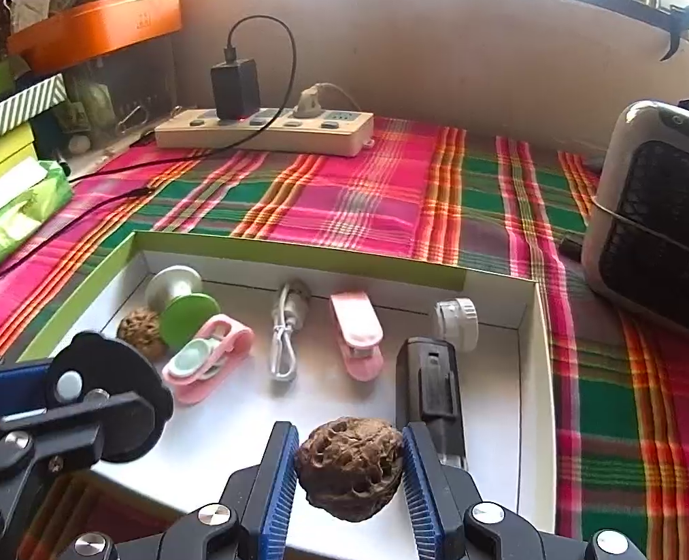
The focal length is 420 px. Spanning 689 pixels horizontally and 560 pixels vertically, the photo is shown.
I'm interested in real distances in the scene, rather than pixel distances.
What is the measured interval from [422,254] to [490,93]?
316mm

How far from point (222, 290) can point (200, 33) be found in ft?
1.656

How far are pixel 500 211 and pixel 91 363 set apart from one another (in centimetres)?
30.4

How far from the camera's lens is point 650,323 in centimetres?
21.9

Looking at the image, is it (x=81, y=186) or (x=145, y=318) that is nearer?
(x=145, y=318)

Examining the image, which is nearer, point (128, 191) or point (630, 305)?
point (630, 305)

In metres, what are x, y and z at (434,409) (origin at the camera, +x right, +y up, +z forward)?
(0.036, -0.050, 0.156)

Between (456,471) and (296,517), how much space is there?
0.084 m

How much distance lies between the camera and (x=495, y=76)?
0.450 m

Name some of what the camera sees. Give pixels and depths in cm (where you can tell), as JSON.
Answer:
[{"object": "grey heater", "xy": [685, 220], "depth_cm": 17.3}, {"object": "brown walnut", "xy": [349, 469], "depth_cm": 9.6}, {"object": "round black disc", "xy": [111, 397]}]

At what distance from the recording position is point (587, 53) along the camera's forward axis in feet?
1.260

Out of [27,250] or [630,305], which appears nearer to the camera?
[630,305]

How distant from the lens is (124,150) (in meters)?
0.486

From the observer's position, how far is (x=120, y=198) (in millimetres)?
350

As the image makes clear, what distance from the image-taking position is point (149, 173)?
16.01 inches

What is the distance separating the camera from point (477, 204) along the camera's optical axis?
13.05 inches

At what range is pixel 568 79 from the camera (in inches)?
16.23

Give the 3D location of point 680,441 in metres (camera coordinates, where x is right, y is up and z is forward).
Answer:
(0.178, -0.078, 0.156)
